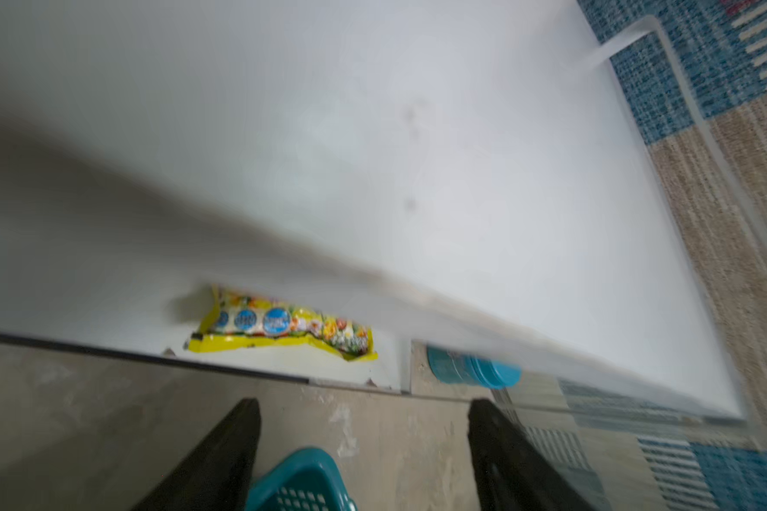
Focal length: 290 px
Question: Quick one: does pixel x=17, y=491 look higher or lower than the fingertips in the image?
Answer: lower

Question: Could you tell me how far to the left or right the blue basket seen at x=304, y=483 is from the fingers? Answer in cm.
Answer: left 5.1 cm

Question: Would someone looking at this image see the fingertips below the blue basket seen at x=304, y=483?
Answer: no

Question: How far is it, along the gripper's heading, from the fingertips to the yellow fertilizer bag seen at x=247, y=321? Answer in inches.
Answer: 2.3 in

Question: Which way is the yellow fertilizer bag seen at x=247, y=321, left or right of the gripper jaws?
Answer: left

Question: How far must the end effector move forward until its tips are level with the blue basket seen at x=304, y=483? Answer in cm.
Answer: 6.8 cm

